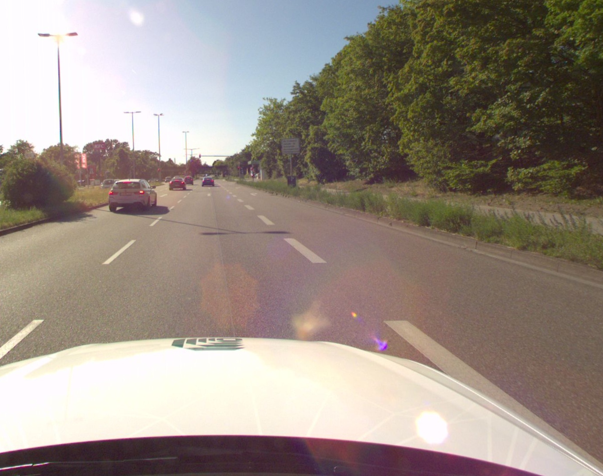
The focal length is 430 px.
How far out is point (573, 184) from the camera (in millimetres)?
15362

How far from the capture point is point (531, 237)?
29.5 feet

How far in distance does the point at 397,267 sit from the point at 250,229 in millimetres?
5540

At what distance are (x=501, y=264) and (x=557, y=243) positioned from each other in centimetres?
92

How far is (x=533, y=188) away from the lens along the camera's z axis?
659 inches

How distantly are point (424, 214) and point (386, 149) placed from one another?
14.8 metres

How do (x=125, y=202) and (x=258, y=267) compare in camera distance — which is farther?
(x=125, y=202)

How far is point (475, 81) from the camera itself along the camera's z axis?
15.7 meters

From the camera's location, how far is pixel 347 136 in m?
30.0

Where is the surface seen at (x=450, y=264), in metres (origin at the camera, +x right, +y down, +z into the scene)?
(2.29, 0.37, 7.91)

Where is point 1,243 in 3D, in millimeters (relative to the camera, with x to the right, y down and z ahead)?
(-6932, 219, 8844)

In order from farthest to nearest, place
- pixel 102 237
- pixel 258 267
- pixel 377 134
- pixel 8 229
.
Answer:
pixel 377 134, pixel 8 229, pixel 102 237, pixel 258 267

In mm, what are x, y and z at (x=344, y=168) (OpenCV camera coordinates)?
(3337, -5877, 37870)

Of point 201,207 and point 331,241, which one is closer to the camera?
point 331,241

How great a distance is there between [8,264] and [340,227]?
28.5 ft

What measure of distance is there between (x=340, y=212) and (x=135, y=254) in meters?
10.8

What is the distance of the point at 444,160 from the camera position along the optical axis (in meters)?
19.6

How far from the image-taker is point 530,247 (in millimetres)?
8606

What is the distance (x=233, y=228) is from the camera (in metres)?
12.4

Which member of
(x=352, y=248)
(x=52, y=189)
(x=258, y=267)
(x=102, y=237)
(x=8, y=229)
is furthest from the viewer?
(x=52, y=189)

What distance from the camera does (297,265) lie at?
7418mm

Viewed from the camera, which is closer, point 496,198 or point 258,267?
point 258,267

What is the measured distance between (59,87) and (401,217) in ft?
67.8
